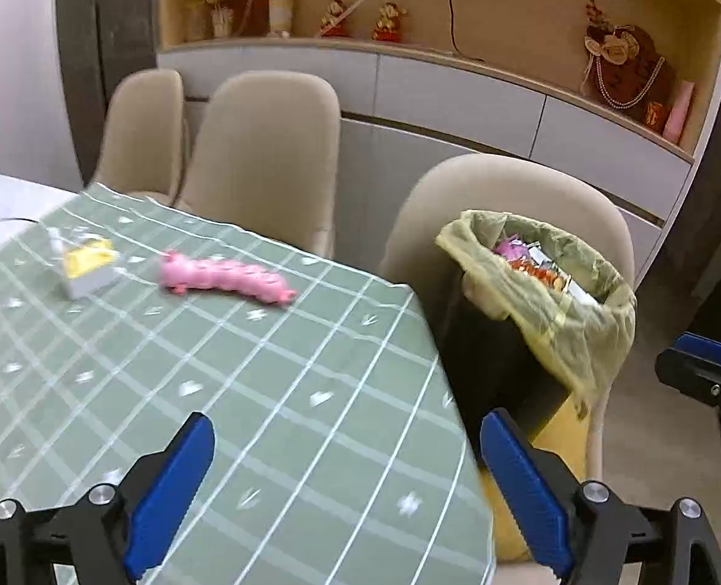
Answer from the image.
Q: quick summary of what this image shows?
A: A gripper reaches over a cloth-covered table with a few small objects on it, with beige chairs, a lined trash bin and a cabinet with decorations behind.
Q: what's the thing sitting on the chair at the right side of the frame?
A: a lined trash bin
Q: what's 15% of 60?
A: 9
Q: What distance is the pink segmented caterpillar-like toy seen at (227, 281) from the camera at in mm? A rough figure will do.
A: 356
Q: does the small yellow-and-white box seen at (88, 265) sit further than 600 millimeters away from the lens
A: Nope
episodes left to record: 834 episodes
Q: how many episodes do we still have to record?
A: There are 834 episodes left to record.
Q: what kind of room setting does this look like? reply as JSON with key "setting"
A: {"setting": "dining area"}
